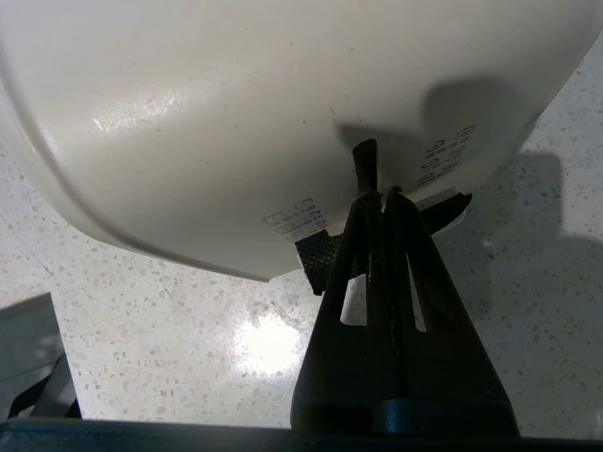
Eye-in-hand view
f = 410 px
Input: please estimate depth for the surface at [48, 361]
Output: 9.4 inches, roughly.
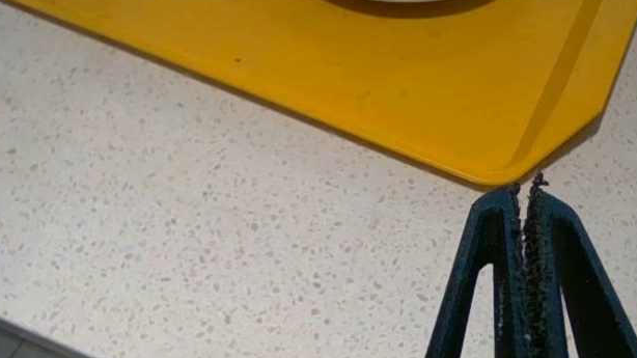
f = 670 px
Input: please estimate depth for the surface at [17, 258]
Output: 14.8 inches, roughly.
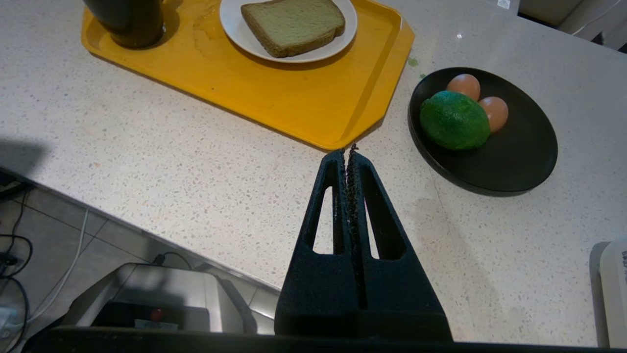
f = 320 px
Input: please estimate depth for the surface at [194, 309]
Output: 32.0 inches, roughly.
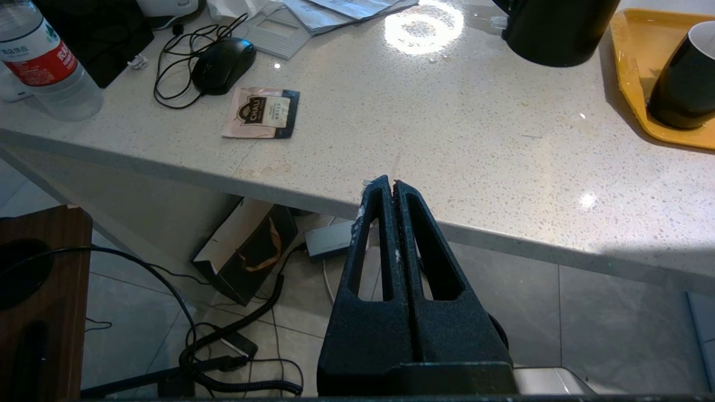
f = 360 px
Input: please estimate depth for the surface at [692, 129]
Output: 17.9 inches, roughly.
